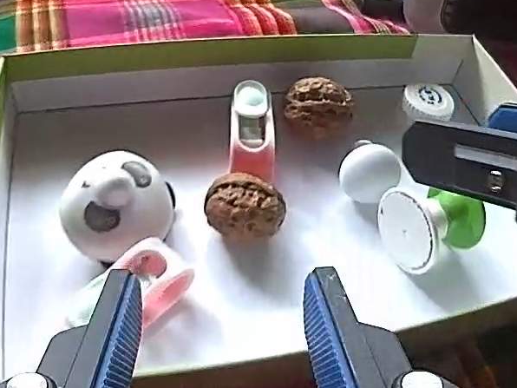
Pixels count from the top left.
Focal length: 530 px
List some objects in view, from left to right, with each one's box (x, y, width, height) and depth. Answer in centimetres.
pink plastic clip: [68, 238, 127, 94]; 16.8 cm
brown walnut: [204, 173, 82, 65]; 18.9 cm
pink plastic clip: [228, 80, 47, 103]; 21.1 cm
brown walnut: [283, 76, 70, 64]; 22.8 cm
white ball: [338, 141, 64, 63]; 20.9 cm

